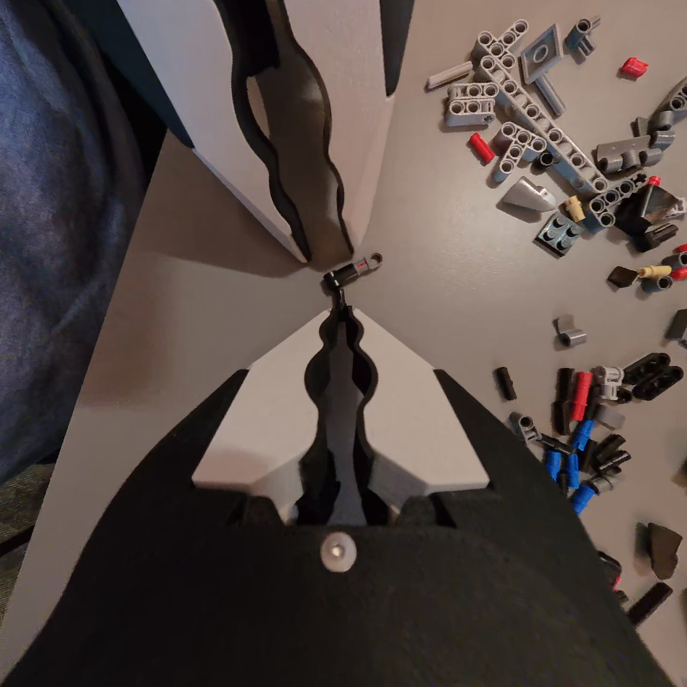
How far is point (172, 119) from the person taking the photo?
9.8 cm

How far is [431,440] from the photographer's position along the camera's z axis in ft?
0.240

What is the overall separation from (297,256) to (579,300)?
142mm

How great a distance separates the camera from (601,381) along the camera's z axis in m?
0.147

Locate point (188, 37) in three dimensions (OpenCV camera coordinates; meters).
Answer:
(-0.043, -0.084, 0.083)

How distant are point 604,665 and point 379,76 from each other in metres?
0.134

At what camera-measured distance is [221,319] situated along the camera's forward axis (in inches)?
6.22

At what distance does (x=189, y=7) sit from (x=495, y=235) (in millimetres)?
144

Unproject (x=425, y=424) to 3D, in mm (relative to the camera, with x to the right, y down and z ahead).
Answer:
(20, 20, 77)

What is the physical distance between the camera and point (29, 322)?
0.157 meters

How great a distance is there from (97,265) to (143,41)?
0.483ft

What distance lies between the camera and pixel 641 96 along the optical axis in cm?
15.3

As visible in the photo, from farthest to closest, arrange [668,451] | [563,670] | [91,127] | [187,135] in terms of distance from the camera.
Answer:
[91,127], [668,451], [187,135], [563,670]

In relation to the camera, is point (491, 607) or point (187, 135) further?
point (187, 135)

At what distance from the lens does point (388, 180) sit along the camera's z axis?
0.157 metres

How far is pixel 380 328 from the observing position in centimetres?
11.5

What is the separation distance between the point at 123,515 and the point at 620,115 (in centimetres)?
25.2

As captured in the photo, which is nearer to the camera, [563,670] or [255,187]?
[563,670]

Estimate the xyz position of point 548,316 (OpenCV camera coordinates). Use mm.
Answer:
(102, -14, 154)

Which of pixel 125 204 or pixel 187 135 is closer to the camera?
pixel 187 135

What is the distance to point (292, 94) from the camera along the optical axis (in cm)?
15.8

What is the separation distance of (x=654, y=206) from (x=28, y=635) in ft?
1.206

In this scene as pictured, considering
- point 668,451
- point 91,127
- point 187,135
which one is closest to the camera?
point 187,135
